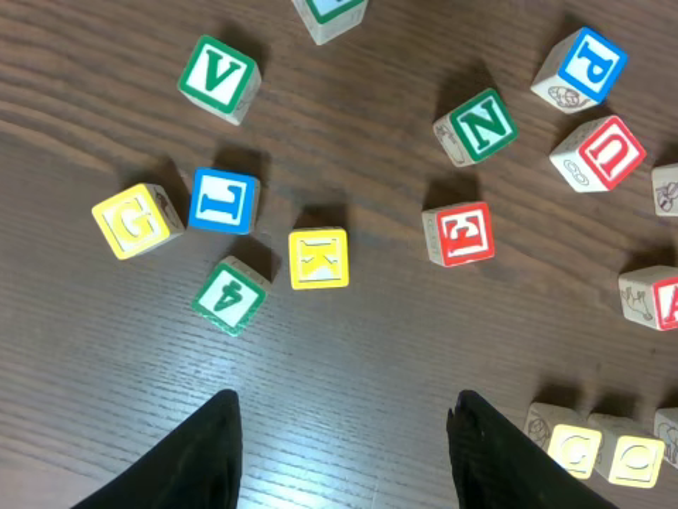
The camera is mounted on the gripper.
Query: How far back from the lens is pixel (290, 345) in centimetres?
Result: 27.5
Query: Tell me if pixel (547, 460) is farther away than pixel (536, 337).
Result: no
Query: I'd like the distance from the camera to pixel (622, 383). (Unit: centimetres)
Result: 29.3
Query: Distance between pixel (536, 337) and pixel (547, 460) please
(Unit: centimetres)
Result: 24.0
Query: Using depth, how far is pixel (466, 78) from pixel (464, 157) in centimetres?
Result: 5.3
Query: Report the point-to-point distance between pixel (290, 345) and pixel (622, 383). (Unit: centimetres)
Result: 21.5
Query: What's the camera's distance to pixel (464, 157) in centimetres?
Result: 24.9
